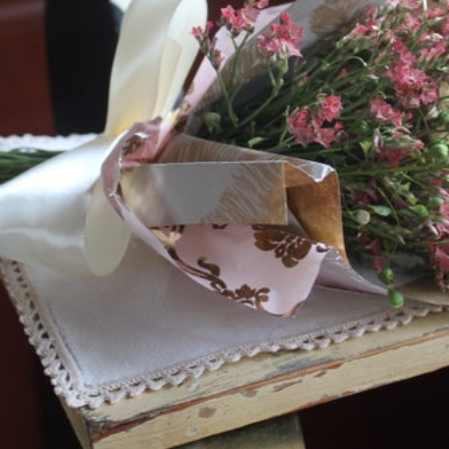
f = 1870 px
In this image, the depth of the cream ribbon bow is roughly 88.0 centimeters.
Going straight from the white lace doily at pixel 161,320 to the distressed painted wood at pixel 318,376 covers 8.0 centimeters.
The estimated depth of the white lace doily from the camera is 87.0 centimeters.
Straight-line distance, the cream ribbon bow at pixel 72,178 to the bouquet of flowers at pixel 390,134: 15.5 centimeters.
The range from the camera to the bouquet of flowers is 83.9 centimeters.
